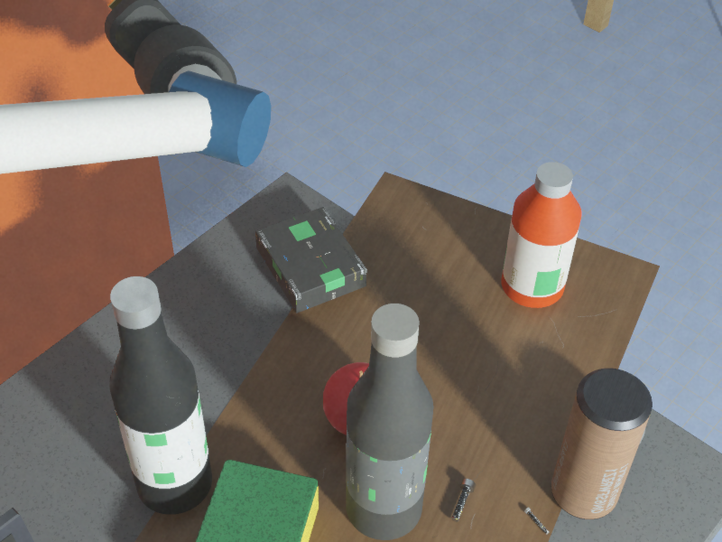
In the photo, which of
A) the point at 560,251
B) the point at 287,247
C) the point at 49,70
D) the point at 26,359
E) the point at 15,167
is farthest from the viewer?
the point at 26,359

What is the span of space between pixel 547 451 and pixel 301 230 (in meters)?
0.303

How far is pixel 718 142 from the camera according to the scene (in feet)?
6.741

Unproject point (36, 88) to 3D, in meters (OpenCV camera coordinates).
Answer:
(-0.326, -0.182, 1.116)

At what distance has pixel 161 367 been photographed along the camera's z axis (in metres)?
0.747

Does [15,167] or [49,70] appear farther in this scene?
[49,70]

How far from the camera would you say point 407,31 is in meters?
2.261

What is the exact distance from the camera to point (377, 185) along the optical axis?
110.8 cm

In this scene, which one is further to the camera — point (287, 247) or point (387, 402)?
point (287, 247)

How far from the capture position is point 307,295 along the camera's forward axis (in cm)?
98.7

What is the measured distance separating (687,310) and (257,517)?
1.147 meters

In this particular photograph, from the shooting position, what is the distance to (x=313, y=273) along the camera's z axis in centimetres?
99.7

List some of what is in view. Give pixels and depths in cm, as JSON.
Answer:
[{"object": "box", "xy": [310, 259], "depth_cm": 100.8}, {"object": "bottle", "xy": [388, 431], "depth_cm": 74.5}, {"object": "bolt", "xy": [467, 490], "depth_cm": 87.4}]

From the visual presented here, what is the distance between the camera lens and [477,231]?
1.068 meters

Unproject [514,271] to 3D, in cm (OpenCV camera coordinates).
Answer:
(13.6, 0.0, 98.6)

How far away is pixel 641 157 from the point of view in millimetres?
2024

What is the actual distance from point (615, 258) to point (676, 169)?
1027mm

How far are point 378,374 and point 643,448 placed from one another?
0.990ft
